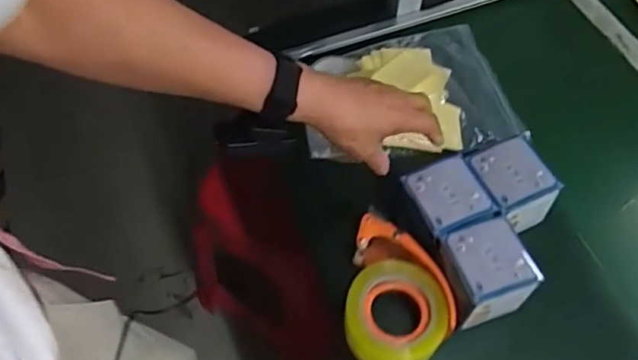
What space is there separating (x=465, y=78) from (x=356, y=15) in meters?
0.230

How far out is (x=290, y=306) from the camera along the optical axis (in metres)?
1.194

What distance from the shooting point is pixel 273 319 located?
3.946ft

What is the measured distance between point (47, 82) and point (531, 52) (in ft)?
2.780

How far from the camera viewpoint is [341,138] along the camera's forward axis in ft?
1.714

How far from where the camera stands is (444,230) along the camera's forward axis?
0.626 metres

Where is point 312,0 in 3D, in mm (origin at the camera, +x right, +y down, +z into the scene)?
(-10, -285, 906)

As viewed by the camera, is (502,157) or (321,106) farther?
(502,157)

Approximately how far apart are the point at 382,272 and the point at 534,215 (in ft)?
0.741

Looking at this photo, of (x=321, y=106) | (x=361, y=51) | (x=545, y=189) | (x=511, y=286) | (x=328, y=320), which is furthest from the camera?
(x=328, y=320)

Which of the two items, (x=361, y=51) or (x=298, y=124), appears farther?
(x=361, y=51)

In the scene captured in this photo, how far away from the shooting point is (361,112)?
0.519 metres

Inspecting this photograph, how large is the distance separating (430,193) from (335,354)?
25.88 inches

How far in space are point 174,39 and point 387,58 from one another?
0.517 metres

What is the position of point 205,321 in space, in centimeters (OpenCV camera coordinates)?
(-27.9, 34.8, 141.4)

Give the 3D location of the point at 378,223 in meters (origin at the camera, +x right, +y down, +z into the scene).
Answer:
(0.068, 0.050, 0.663)

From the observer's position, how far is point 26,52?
0.388m

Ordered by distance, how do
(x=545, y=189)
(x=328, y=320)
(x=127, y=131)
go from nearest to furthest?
(x=545, y=189) → (x=127, y=131) → (x=328, y=320)

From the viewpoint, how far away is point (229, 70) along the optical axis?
17.71 inches

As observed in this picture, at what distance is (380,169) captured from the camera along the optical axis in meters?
0.567

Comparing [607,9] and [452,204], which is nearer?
[452,204]

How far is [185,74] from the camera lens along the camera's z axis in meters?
0.437

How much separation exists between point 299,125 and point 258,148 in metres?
0.530
